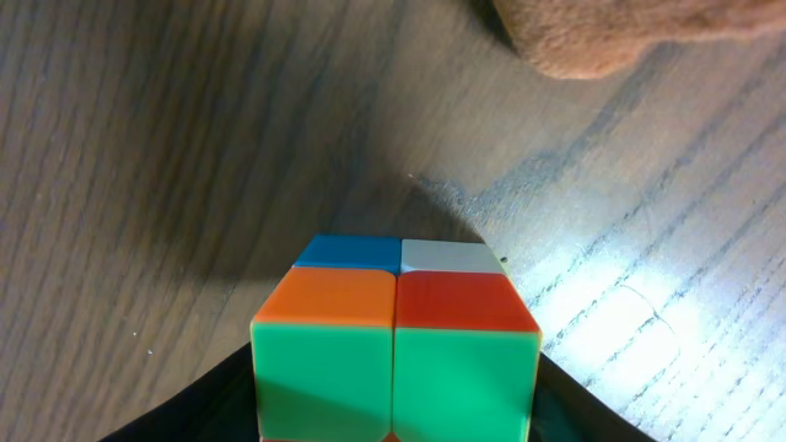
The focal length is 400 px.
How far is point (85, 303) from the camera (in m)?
0.12
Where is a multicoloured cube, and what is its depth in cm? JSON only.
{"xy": [397, 332], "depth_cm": 6.8}
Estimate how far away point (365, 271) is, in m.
0.09
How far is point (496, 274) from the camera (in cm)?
9.0
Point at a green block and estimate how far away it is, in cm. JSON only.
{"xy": [323, 364], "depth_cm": 7.0}
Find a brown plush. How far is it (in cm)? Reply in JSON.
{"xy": [580, 37], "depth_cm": 9.7}
